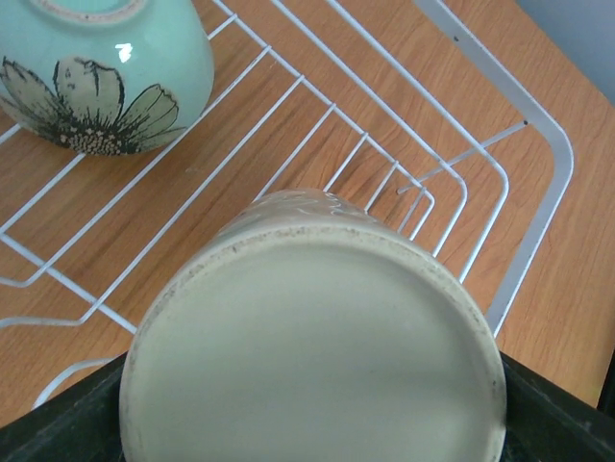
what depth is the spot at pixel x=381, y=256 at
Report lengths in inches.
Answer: Close to 2.7 inches.
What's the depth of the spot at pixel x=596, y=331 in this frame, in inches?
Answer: Maybe 13.8 inches.
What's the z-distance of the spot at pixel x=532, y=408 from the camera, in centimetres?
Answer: Roughly 7.5 centimetres from the viewpoint.
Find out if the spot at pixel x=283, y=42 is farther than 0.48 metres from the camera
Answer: nope
